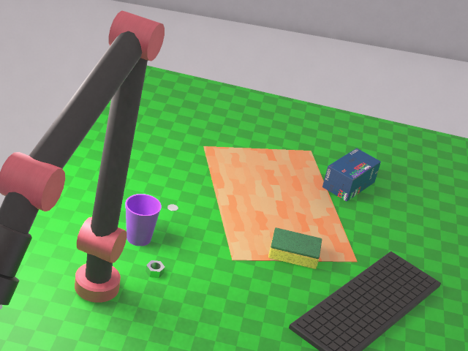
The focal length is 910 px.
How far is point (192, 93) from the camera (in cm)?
243.2
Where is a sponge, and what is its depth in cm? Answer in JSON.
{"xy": [295, 248], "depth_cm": 190.4}
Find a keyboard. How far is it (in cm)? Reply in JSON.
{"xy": [365, 306], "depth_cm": 182.2}
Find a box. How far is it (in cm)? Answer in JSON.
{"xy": [351, 174], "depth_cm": 211.5}
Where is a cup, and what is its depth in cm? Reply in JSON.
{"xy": [141, 218], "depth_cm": 182.9}
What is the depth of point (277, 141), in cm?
230.4
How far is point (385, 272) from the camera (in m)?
1.918
